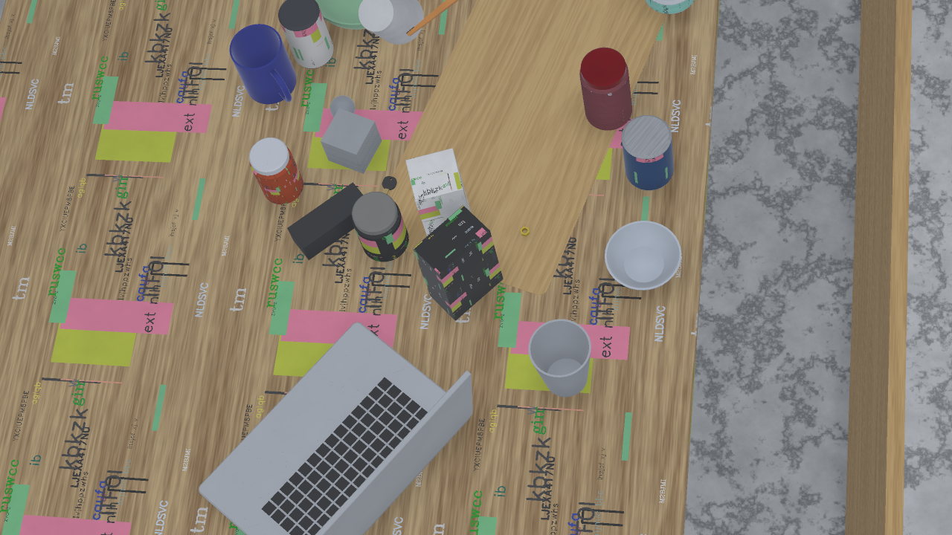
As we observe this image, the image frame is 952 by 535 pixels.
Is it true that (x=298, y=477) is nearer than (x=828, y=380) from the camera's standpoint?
Yes

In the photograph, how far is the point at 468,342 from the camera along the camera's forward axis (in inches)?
109.70

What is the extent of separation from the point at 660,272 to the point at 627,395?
0.200m

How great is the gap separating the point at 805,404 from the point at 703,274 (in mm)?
316

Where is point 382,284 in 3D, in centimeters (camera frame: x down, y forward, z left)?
(2.6, 284.5, 14.1)

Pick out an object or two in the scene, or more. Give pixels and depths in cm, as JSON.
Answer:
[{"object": "jar", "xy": [605, 88], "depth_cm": 279.2}, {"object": "can", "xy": [648, 152], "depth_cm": 275.8}]

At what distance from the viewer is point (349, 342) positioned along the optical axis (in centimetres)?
279.8

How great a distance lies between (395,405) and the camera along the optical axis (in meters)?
2.745

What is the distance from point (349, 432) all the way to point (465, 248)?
325 millimetres

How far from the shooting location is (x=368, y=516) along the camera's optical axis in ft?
8.601

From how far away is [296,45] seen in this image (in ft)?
9.714

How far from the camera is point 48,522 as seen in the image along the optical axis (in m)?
2.750

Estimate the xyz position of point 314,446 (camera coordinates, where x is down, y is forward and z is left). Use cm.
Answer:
(26.2, 273.4, 23.5)

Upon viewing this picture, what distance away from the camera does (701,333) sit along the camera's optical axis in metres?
3.449

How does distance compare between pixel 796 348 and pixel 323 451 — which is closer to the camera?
pixel 323 451

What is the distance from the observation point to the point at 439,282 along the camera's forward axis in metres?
2.697

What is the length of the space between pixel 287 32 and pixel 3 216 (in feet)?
1.774

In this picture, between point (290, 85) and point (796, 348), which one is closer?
point (290, 85)
